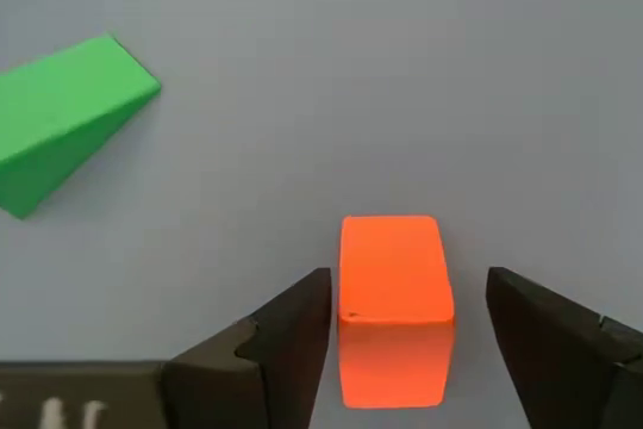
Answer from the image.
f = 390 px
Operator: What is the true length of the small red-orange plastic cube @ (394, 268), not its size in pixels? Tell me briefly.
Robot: Roughly 5.1cm at its longest.
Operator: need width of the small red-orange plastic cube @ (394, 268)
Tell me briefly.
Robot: Close to 2.7cm.
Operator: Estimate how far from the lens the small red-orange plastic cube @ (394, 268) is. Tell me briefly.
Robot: Looks like 9.8cm.
